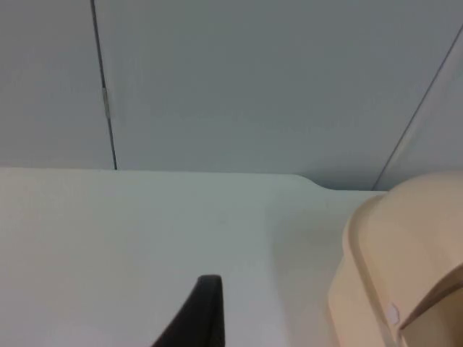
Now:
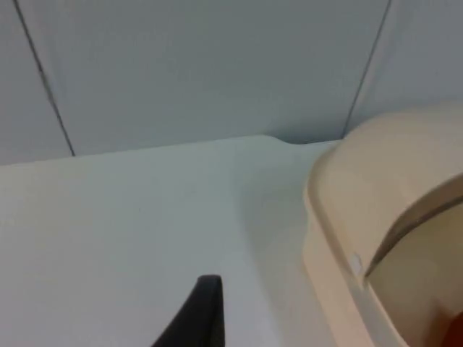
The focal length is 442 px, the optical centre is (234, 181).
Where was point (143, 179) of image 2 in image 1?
[179, 202]
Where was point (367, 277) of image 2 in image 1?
[401, 331]
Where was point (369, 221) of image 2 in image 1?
[412, 275]
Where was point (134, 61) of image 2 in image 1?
[192, 90]
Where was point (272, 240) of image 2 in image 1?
[298, 280]
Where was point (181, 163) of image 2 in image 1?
[216, 191]
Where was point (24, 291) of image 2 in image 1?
[53, 295]
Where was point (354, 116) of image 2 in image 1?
[389, 170]
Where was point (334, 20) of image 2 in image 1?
[386, 78]
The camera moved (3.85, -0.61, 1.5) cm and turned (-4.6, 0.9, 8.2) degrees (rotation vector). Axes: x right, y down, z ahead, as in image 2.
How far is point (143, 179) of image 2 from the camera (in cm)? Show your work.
Match in image 1: (179, 202)
Lens distortion: small
Corrected for the turn = (179, 202) rotated by (4.6, -0.9, -8.2) degrees = (173, 175)
Shift in x = 173 - 143 = 30 px
Pixels from centre = 173 - 234 = -61 px
Depth = (focal length * move right - pixels from centre * move ahead) / shift = (442 * 3.85 - (-61) * 1.5) / 30 = (1701.7 - (-91.5)) / 30 = 1793.2 / 30 = 59.8 cm
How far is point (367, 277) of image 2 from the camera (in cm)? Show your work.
Match in image 1: (401, 331)
Lens distortion: small
Corrected for the turn = (401, 331) rotated by (4.6, -0.9, -8.2) degrees = (406, 268)
Shift in x = 406 - 367 = 39 px
Pixels from centre = 406 - 234 = 172 px
Depth = (focal length * move right - pixels from centre * move ahead) / shift = (442 * 3.85 - 172 * 1.5) / 39 = (1701.7 - 258) / 39 = 1443.7 / 39 = 37.0 cm
